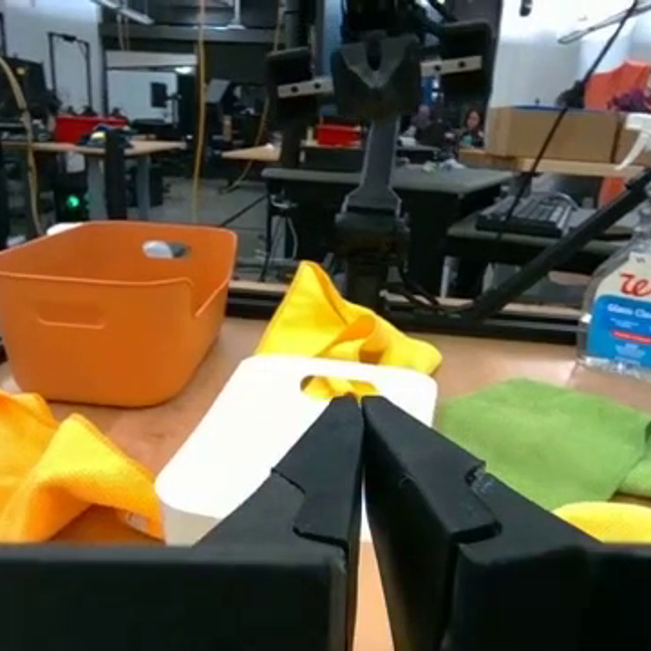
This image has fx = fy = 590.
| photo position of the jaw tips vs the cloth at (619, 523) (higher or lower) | Higher |
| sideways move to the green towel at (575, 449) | Right by 7.8 inches |
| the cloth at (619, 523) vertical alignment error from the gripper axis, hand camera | Down by 5.5 inches |
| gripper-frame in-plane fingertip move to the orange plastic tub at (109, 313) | Left by 6.6 inches / down by 3.5 inches |
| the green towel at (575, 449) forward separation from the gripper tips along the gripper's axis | 11.6 inches |
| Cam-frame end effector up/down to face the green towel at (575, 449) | Down |
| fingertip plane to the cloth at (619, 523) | 6.0 inches |
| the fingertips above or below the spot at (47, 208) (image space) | Below |
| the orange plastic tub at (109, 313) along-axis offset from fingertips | 13.6 inches |
